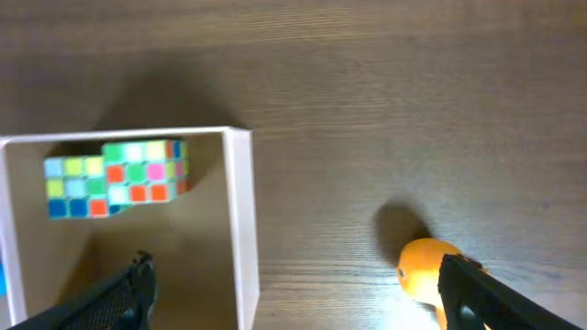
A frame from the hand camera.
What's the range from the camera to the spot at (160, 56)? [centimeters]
31.7
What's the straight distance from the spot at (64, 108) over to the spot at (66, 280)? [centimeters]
18.2
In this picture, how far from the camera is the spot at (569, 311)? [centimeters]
33.4
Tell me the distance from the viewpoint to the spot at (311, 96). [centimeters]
31.8
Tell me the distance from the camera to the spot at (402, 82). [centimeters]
31.5
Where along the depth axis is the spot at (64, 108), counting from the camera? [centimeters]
32.4
